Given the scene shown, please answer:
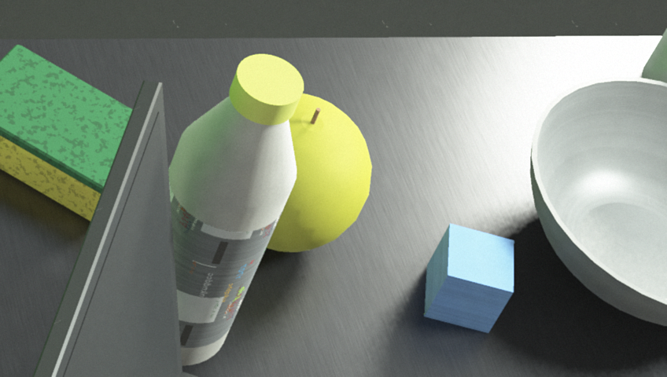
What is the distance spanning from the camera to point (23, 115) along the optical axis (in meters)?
0.966

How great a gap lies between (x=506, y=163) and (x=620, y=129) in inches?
2.76

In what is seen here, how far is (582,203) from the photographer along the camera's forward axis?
42.74 inches

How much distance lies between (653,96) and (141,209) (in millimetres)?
420

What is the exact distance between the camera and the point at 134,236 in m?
0.769

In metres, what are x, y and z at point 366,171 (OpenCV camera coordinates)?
(0.017, -0.009, 0.971)

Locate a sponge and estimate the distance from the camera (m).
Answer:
(57, 130), 0.967 m

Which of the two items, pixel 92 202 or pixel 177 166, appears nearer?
pixel 177 166

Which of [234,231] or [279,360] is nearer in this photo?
[234,231]

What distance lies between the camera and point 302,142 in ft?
3.113

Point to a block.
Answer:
[469,278]

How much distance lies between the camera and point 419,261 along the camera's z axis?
1.025m

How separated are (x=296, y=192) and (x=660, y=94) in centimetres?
26.3

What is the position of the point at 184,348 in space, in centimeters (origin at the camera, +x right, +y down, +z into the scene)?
(-7.2, 7.7, 92.0)

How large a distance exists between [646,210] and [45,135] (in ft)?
1.170

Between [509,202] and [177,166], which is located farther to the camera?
[509,202]

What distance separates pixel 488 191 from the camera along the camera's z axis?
107.6 centimetres

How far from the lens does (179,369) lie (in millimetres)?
909

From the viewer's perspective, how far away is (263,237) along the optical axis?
0.871 metres
